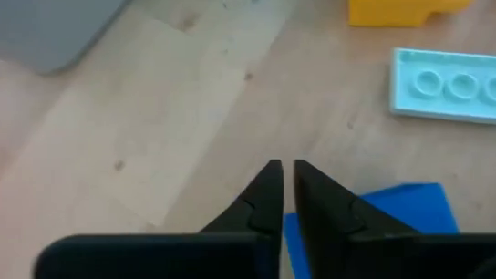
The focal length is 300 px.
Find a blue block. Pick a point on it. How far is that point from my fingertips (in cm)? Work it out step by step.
Where the fingertips would meet: at (285, 170), depth: about 11.0 cm
Blue block: at (460, 87), depth: about 14.3 cm
Forward = object depth - fingertip depth = 14.3 - 11.0 = 3.3 cm
Right of the fingertips: about 8.9 cm
Down from the fingertips: about -3.4 cm
Distance = sqrt(forward^2 + right^2 + down^2) = sqrt(3.3^2 + 8.9^2 + (-3.4)^2) = 10.1 cm
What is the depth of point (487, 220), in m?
0.136
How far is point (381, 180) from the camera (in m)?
0.144
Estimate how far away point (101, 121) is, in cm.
16.5
